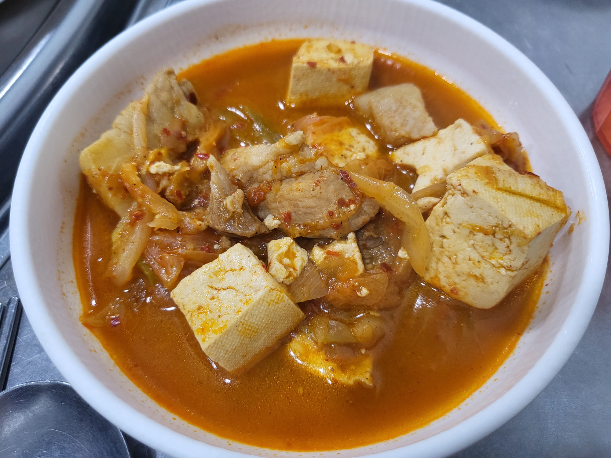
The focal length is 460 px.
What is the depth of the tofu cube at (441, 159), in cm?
20.9
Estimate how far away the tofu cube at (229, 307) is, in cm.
17.8
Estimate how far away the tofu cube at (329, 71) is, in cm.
23.1
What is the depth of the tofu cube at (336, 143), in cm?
21.6
